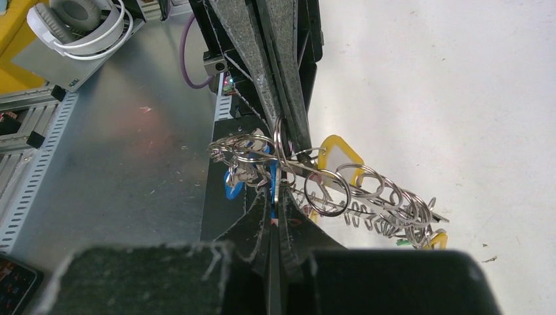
Using depth, how far is the spot at column 512, row 39 from the spot at column 461, row 130?
A. 0.097m
B. 0.209m
C. 0.142m
B. 0.209m
In this photo, does the spot at column 89, row 106 lie less than 1.2m from the point the shot was taken from?
A. No
B. Yes
B. Yes
Tell me the distance from the viewpoint to the spot at column 538, row 137.
A. 0.219m
B. 0.374m
B. 0.374m
I'm trying to tell which is farther from the camera, the spot at column 175, row 77 or the spot at column 350, row 245.
A. the spot at column 175, row 77
B. the spot at column 350, row 245
A. the spot at column 175, row 77
Give the 3D distance separating the spot at column 538, row 137 and the spot at column 480, row 67.
A. 0.139m
B. 0.220m
C. 0.348m
A. 0.139m
